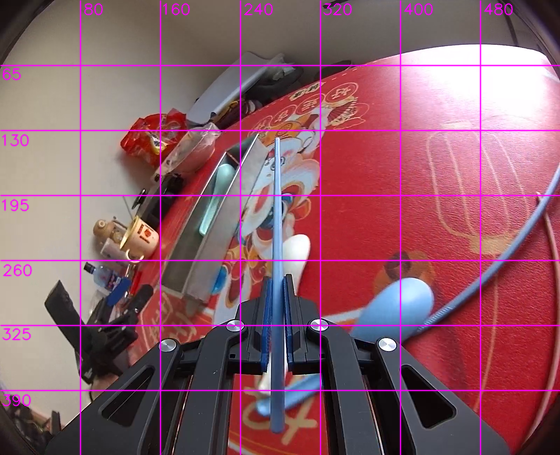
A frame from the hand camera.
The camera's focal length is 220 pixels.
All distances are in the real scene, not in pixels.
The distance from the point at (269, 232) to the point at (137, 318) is 189 millimetres.
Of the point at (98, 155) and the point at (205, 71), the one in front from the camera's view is the point at (98, 155).
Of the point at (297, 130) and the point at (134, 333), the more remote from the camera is the point at (297, 130).
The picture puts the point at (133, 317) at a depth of 194 millimetres.
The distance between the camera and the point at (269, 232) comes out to 246 millimetres.
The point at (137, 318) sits 199 millimetres from the camera.
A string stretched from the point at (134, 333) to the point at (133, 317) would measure 22 millimetres.
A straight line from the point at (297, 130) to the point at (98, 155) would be 816 millimetres long.
